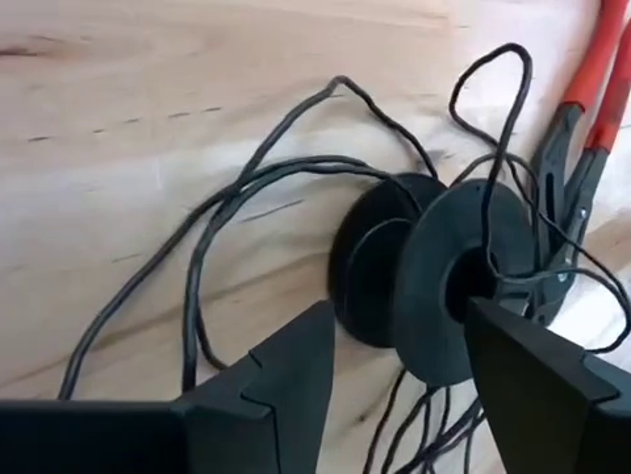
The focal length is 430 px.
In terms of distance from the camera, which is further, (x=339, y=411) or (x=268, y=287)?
(x=339, y=411)

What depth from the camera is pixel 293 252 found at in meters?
0.14

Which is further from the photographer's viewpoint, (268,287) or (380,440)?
(380,440)

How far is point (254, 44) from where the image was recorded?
0.12m

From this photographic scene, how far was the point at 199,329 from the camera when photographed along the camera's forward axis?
4.82 inches

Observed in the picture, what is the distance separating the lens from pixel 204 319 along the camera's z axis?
0.12 metres

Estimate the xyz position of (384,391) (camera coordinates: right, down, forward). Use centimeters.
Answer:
(2.8, 6.2, 16.9)

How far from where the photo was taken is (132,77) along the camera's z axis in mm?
106

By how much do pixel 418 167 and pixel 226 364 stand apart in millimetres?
99

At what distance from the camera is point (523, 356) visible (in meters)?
0.07

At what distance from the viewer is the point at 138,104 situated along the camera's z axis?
0.351 feet

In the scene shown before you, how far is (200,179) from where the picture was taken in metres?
0.12

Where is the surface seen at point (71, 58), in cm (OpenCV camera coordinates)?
(-5.3, -3.9, 9.8)

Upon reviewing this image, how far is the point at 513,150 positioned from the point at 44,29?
187 millimetres

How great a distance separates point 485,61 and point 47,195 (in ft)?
0.55

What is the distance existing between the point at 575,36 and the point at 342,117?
17.3 cm

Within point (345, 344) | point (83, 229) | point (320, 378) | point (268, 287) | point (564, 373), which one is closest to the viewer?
point (564, 373)

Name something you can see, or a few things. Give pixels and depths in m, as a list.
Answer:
- small black reel (439, 296): 0.128 m
